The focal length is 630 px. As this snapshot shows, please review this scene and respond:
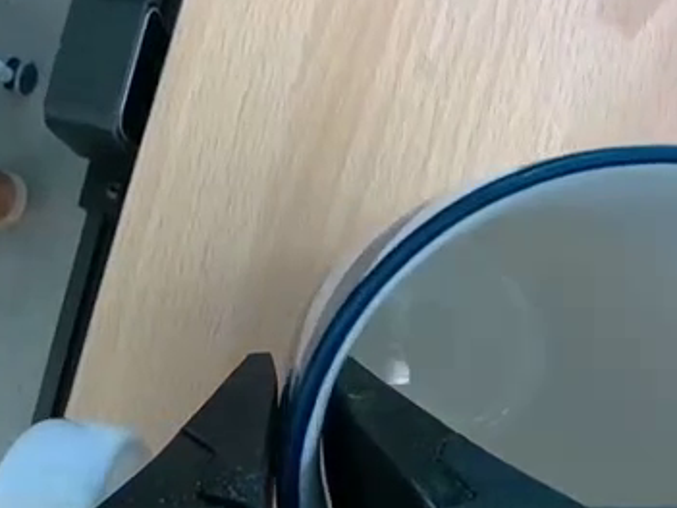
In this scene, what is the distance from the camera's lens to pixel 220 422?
0.249 feet

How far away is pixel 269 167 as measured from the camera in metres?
0.187

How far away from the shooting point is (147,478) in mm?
61

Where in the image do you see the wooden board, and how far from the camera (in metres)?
(409, 72), 0.198 metres

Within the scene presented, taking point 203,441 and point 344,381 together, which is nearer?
point 203,441

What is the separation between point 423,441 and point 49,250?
1048 mm

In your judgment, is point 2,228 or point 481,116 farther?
point 2,228

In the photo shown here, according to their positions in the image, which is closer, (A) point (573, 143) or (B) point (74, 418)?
(B) point (74, 418)

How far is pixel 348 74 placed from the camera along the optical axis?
0.641 ft

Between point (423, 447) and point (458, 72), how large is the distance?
0.152 metres

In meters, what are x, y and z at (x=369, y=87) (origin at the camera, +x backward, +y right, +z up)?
(-0.196, 0.008, 0.050)

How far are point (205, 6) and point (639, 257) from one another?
143 millimetres

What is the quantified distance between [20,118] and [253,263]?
3.354 feet

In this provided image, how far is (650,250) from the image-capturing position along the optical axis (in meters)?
0.116

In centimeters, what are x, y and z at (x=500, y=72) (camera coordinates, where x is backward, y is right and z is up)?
(-20.5, 4.9, 5.6)

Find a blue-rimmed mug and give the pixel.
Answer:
(602, 362)

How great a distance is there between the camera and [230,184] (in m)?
0.185

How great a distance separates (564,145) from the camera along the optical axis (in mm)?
204

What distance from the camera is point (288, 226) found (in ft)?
0.607
